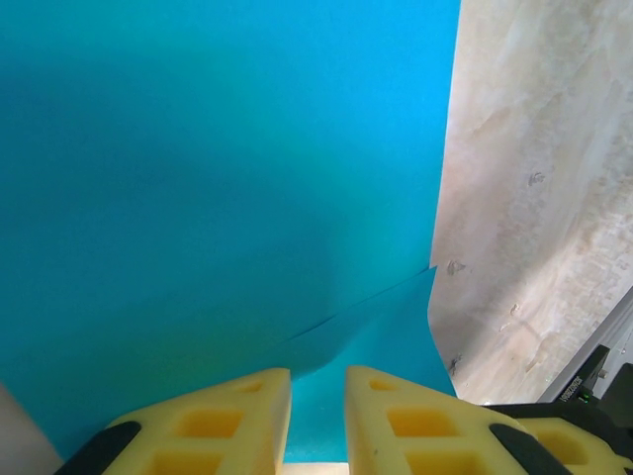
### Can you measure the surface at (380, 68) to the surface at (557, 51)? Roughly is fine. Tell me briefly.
84 millimetres or so.

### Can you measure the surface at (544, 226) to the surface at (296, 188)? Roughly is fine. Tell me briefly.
147 millimetres or so.

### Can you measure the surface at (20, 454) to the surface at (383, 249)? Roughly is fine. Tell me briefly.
80 millimetres or so.

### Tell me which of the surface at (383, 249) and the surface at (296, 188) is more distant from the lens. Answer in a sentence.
The surface at (383, 249) is further away.

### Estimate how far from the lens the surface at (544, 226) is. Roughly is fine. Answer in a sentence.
The depth is 173 millimetres.

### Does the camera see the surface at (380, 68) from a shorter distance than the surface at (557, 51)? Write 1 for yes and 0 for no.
1

